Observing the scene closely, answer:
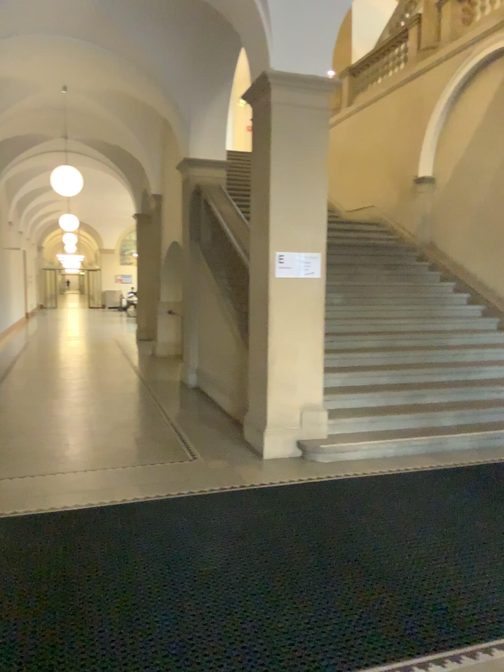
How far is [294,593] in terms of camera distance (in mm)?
2781

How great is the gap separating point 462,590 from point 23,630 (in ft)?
6.97

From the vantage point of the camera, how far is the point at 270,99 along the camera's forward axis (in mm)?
4664

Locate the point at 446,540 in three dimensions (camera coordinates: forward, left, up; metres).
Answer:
(3.37, -1.19, -1.29)

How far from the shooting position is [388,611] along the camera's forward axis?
8.68ft

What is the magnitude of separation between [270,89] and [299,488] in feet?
10.6

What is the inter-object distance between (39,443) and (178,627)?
2.82m

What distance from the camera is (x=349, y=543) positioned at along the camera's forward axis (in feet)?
10.9

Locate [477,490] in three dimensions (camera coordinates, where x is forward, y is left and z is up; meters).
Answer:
(4.19, -1.72, -1.23)

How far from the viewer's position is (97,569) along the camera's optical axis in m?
2.97

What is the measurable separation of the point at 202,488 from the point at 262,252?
2.06m

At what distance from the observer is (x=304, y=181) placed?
4789 mm

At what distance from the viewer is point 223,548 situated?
322 cm

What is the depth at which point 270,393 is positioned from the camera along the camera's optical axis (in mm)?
4863

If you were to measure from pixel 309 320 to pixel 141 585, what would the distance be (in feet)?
8.95

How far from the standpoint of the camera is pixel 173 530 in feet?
11.3

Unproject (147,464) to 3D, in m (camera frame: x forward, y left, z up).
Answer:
(4.58, 0.86, -1.12)
